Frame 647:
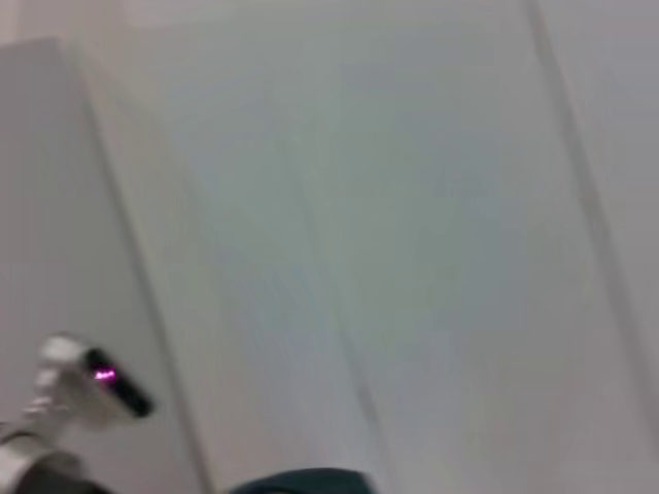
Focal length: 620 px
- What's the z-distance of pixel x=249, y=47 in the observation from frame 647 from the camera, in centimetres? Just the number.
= 70.3
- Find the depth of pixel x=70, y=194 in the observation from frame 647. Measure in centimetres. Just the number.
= 128.9
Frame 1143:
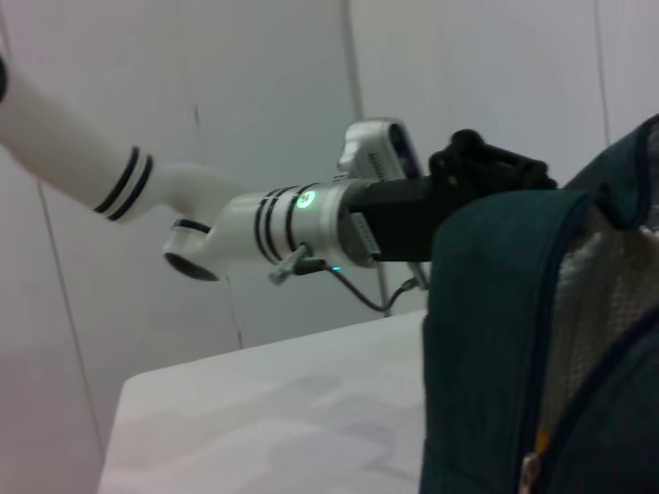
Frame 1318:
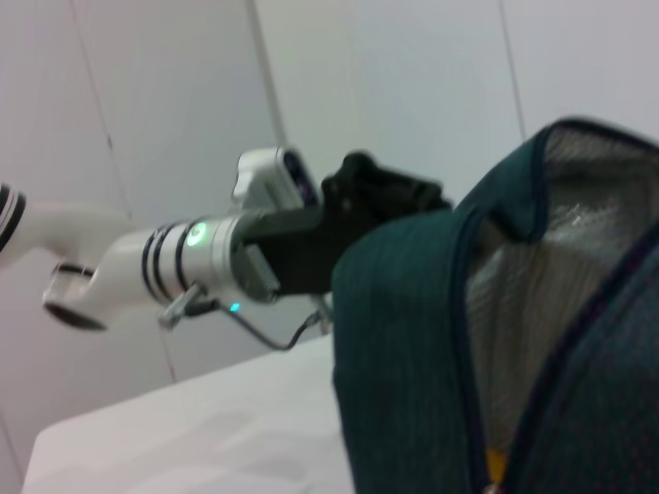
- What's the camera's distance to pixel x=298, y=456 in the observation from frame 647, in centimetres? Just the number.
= 92.0
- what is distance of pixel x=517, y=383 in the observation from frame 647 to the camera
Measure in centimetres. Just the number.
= 52.5
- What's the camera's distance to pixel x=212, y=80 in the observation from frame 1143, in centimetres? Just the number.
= 129.7
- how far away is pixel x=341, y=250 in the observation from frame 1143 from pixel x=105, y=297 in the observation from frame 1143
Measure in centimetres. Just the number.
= 110.2
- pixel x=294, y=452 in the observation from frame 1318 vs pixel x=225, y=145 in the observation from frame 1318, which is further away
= pixel x=225, y=145 in the observation from frame 1318
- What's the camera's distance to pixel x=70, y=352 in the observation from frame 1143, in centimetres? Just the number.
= 136.4
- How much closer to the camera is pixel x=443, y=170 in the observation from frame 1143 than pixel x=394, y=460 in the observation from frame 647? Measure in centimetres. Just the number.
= 40.1
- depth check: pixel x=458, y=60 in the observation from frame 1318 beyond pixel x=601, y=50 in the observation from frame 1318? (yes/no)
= yes
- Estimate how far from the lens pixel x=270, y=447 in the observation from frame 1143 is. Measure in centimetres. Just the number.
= 47.4
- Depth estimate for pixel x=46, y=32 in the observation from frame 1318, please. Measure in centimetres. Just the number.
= 119.4
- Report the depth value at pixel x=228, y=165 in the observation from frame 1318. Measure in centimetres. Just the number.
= 130.3
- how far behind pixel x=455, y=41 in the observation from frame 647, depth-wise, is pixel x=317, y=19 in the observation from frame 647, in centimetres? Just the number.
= 12.0
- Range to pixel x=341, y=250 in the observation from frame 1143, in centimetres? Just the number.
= 37.5
